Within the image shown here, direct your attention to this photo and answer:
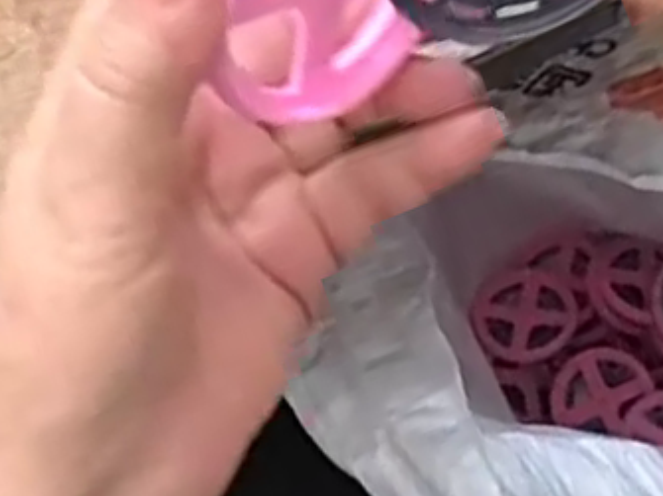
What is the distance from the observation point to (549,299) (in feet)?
2.563

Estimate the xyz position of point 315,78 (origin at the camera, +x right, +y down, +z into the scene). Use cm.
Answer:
(-0.3, -3.6, 25.9)

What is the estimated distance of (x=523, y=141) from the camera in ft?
1.673

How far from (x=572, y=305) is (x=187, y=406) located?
547mm

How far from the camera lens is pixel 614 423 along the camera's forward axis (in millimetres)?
734

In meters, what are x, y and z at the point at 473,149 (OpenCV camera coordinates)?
(0.032, -0.022, 0.272)

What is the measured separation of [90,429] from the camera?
238mm

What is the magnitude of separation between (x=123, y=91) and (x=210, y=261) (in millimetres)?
61

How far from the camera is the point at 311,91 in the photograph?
10.24 inches

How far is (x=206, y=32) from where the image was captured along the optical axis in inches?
8.63

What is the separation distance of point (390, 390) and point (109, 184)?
0.693ft

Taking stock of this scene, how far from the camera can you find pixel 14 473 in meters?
0.239

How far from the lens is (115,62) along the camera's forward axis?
218mm

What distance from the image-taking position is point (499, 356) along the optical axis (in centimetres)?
77.1

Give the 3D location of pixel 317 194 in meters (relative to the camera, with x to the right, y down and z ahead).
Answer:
(-0.003, -0.012, 0.285)
